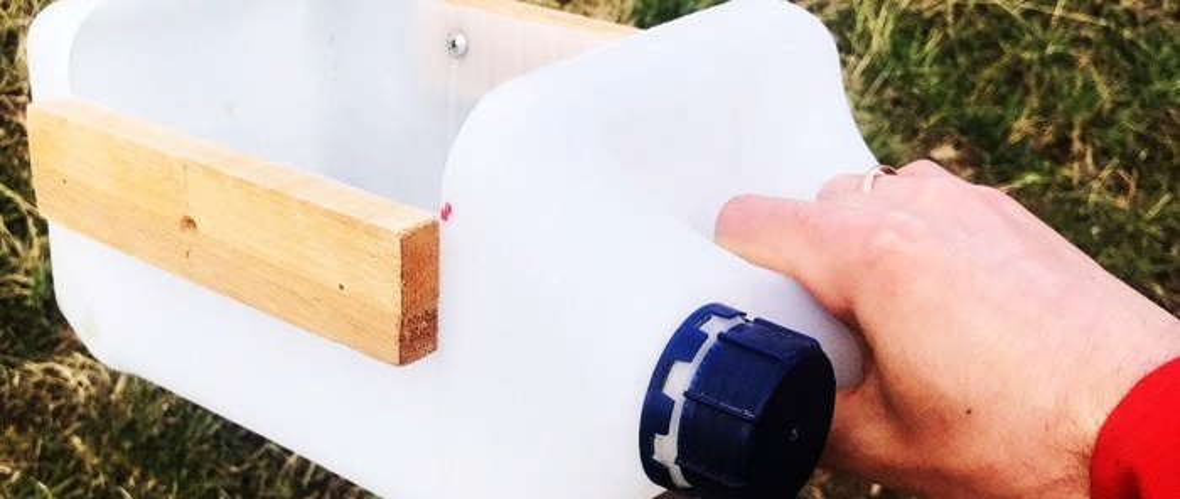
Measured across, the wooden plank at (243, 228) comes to 0.05 metres.
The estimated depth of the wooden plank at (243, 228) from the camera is 0.77 metres.
